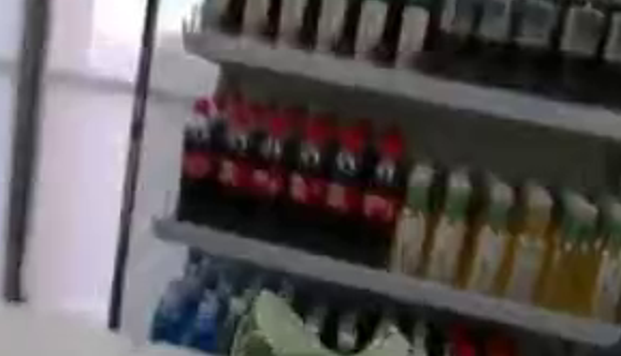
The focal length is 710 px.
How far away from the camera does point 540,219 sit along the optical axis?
50.86 inches

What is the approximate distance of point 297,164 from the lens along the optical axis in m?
1.343

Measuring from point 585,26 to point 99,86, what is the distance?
1.312 m

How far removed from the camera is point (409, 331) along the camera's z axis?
1449mm

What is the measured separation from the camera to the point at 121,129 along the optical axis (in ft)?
6.679

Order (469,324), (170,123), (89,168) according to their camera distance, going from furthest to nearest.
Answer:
(89,168), (170,123), (469,324)

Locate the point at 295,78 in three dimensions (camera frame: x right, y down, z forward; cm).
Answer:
(-3.5, -21.7, 162.6)

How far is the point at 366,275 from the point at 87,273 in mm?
1109

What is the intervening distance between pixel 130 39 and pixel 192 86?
1.134 ft

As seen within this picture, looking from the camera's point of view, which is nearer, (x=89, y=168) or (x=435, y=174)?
(x=435, y=174)

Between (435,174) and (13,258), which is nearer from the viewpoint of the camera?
(435,174)

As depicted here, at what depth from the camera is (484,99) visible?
4.144 feet

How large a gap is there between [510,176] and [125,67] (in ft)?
3.618

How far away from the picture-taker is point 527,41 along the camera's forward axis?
4.249 feet

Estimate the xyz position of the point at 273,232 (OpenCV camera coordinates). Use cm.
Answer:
(-7.1, 10.7, 135.6)

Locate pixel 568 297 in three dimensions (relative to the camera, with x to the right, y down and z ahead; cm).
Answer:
(46.9, 21.9, 128.9)

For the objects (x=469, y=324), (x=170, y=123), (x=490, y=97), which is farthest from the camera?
(x=170, y=123)

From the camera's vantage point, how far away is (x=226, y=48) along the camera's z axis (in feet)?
4.424

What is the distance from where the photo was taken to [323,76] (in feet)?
4.350

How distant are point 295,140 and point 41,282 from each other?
1.161 meters

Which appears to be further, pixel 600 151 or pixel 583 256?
pixel 600 151

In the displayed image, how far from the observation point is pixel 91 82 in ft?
6.681

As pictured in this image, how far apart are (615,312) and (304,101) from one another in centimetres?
78.4
